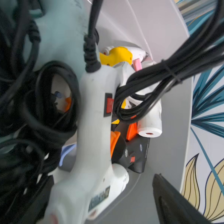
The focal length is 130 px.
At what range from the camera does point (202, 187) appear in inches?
13.89

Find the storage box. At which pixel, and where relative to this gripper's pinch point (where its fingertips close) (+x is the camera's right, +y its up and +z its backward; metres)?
(175, 140), offset (0.133, -0.003, -0.170)

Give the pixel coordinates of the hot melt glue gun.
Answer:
[95, 120]

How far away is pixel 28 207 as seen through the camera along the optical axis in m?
0.064

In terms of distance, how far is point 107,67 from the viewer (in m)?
0.082

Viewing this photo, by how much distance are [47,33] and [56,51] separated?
0.047 feet

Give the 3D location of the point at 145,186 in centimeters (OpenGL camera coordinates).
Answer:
(6.5, -14.0, -26.0)

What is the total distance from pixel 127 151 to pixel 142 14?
0.686 ft

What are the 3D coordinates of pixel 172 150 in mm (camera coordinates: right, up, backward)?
(119, -71, -264)

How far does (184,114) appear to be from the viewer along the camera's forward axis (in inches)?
10.46

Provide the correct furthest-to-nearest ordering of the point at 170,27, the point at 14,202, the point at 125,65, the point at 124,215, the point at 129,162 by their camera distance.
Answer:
the point at 170,27
the point at 124,215
the point at 129,162
the point at 125,65
the point at 14,202

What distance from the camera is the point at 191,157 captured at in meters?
0.368

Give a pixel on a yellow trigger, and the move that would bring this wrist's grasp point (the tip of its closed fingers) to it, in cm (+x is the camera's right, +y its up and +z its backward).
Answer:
[117,56], offset (1.4, 12.4, -8.6)

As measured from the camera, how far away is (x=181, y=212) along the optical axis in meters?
0.068

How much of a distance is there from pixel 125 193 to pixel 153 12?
301 millimetres

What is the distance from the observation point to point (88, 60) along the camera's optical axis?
0.252 ft

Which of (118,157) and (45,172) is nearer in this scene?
(45,172)

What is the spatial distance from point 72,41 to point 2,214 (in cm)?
12.5

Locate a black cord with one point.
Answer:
[91, 48]

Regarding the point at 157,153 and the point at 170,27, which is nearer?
the point at 170,27

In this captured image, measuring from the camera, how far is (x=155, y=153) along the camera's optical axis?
0.917 feet

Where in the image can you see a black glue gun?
(138, 153)
